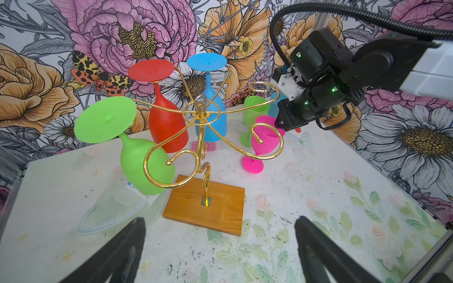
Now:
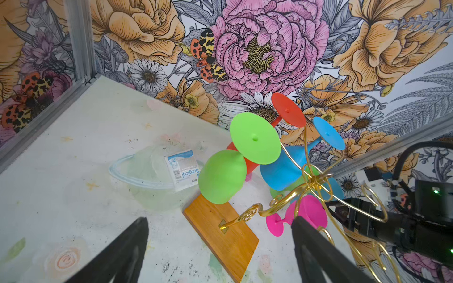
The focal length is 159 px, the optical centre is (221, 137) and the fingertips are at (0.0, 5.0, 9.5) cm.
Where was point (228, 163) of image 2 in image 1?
[127, 153]
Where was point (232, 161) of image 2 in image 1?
[127, 150]
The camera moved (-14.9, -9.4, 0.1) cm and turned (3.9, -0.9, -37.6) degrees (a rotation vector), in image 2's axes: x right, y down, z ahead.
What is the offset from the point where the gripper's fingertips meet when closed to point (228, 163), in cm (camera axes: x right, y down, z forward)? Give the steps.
Match in image 1: (127, 153)
Lens distortion: small
Corrected for the turn = (127, 153) rotated by (-3.9, 0.9, 37.6) degrees = (137, 104)
Parallax in x = 137 - 228 = -91 px
Pixels from centre = 137 - 221 = -84 px
Depth = (focal length * move right - pixels from centre * move ahead) / parallax = (159 * (-14.9) - (-84) * 0.1) / (-91) = (-2369.1 - (-8.4)) / (-91) = -2360.7 / (-91) = 25.9 cm
Right of the camera ≈ 1.2 cm
Down from the camera ≈ 4.0 cm
Offset = (right, down, depth) - fingertips = (1.2, 4.0, 25.9) - (0.0, 5.0, 9.5) = (1.2, -1.0, 16.4) cm
Would closing now pinch that exact spot? no
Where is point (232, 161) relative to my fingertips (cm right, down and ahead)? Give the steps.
Match in image 1: (127, 150)
Lens distortion: small
Corrected for the turn = (127, 150) rotated by (-3.9, 0.9, 37.6) degrees = (139, 101)
Parallax in x = 139 - 232 = -93 px
Pixels from centre = 139 - 221 = -82 px
Depth = (focal length * move right - pixels from centre * move ahead) / parallax = (159 * (-14.9) - (-82) * 0.1) / (-93) = (-2369.1 - (-8.2)) / (-93) = -2360.9 / (-93) = 25.4 cm
Right of the camera ≈ 1.6 cm
Down from the camera ≈ 3.7 cm
Offset = (right, down, depth) - fingertips = (1.6, 3.7, 25.4) - (0.0, 5.0, 9.5) = (1.6, -1.3, 15.9) cm
Would closing now pinch that exact spot? no
